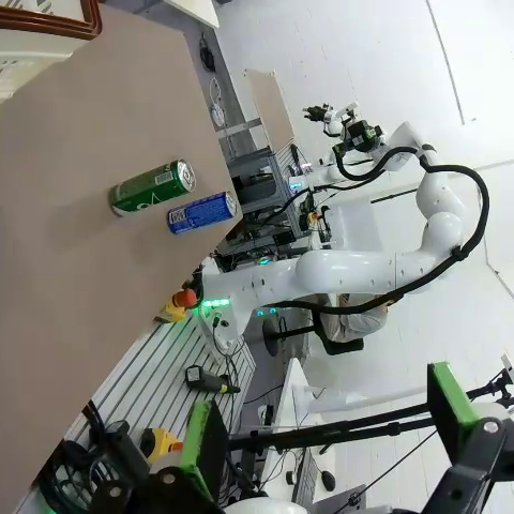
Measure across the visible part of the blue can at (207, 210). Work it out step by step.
True size ≈ 13.6 cm
Edges: (168, 222), (235, 203)
Apparent size = √((235 − 168)² + (222 − 203)²) = 70 px
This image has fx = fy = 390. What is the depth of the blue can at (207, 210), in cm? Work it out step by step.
Depth = focal length × true size / apparent size = 390 × 13.6 / 70 = 75.8 cm
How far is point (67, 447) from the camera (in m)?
0.45
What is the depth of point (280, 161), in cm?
265.2
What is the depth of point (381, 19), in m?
3.69
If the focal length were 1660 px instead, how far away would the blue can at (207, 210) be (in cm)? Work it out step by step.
Depth = focal length × true size / apparent size = 1660 × 13.6 / 70 = 322.5 cm
